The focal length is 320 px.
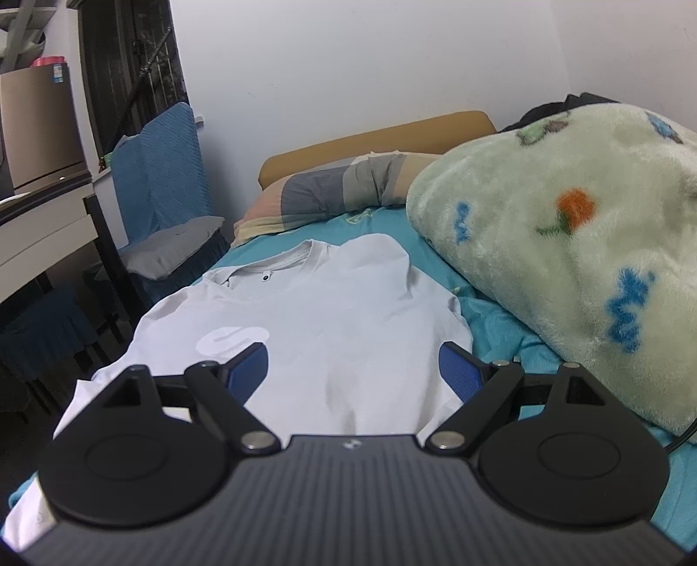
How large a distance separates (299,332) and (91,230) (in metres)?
0.771

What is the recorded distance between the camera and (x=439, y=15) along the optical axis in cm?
84.5

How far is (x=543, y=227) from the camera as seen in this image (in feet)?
0.840

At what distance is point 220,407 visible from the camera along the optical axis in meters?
0.067

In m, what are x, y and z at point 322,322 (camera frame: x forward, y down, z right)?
(0.370, 0.058, -0.037)

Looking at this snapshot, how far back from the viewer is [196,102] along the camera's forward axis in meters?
1.157

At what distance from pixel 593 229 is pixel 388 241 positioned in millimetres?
285

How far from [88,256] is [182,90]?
0.873 metres

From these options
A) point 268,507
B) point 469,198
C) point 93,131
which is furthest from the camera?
point 93,131

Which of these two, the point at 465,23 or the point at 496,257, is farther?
the point at 465,23

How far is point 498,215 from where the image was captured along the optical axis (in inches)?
12.32

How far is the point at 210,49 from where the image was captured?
103.1 centimetres

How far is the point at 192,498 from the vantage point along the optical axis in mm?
38

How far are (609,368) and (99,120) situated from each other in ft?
7.531

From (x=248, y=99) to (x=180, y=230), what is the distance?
22.78 inches

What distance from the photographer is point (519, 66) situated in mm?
868

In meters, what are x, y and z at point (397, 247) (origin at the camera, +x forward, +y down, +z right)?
(0.438, -0.033, 0.059)

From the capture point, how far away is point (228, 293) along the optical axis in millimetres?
515

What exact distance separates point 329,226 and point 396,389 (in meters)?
0.546

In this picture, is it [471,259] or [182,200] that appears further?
[182,200]

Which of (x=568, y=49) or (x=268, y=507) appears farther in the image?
(x=568, y=49)

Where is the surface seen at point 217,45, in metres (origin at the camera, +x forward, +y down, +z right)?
(1.019, -0.949, -0.572)

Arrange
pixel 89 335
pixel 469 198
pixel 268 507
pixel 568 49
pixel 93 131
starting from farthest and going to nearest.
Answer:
1. pixel 93 131
2. pixel 89 335
3. pixel 568 49
4. pixel 469 198
5. pixel 268 507
